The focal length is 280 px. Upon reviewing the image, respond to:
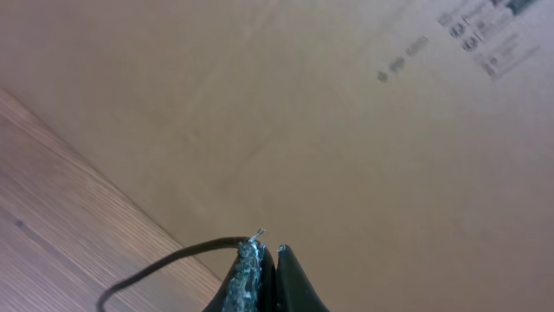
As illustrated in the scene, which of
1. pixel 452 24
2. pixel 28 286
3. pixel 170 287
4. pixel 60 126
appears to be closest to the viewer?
pixel 452 24

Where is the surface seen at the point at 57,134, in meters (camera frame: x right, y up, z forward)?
(-0.454, 0.041, 0.582)

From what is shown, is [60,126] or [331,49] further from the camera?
[60,126]

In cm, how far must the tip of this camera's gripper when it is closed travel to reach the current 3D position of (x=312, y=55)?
36.9

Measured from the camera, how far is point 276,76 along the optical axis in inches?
17.19

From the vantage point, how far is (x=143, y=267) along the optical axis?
0.520 m

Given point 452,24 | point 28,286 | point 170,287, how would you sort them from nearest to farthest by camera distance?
1. point 452,24
2. point 28,286
3. point 170,287

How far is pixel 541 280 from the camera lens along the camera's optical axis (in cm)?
45.5

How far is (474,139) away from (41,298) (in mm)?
661

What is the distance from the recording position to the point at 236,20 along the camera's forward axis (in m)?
0.419

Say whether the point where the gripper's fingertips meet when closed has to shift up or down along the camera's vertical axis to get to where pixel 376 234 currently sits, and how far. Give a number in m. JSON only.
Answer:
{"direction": "down", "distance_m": 0.107}

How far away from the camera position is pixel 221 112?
482 millimetres

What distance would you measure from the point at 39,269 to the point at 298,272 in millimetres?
519

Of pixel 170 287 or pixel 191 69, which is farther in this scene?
pixel 170 287

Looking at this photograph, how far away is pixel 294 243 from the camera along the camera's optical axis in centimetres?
54.7

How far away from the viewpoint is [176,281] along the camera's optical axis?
544 mm

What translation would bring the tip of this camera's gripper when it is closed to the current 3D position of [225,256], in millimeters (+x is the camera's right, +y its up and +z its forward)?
(-105, -181, 502)

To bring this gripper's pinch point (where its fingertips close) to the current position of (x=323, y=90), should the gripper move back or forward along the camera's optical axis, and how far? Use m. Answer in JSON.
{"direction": "forward", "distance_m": 0.333}

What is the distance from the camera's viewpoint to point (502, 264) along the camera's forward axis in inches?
18.19

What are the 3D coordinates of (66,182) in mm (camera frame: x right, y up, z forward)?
(-397, -53, 530)

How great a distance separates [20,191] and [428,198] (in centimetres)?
67.9

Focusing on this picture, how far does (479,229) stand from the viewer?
0.450 meters

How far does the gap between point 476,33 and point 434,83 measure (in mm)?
73

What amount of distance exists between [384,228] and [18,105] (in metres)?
0.758

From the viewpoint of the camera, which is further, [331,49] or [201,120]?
[201,120]

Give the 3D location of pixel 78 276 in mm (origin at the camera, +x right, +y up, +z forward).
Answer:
(-314, -196, 444)

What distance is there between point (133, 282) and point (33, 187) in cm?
24.2
